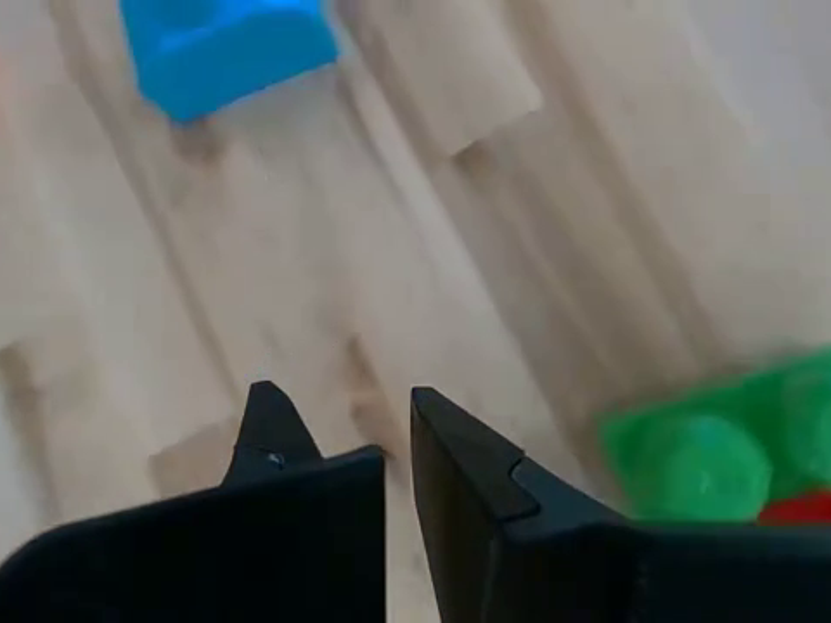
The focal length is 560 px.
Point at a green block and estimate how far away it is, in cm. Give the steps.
Location: (773, 435)
Opposite edges: (739, 378), (777, 499)
Size in the image = sqrt((777 - 739)**2 + (499 - 378)**2) = 127 px
Physical size ~ 2.9 cm
Distance from the camera = focal length * physical size / size in the image = 560 * 2.9 / 127 = 12.8 cm
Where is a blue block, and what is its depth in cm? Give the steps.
Location: (219, 49)
Opposite edges: (134, 61), (331, 61)
Size in the image = 331 - 134 = 197 px
Physical size ~ 6.3 cm
Distance from the camera = focal length * physical size / size in the image = 560 * 6.3 / 197 = 17.9 cm
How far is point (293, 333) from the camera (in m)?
0.189
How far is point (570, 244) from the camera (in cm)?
17.2
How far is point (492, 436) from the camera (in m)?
0.084
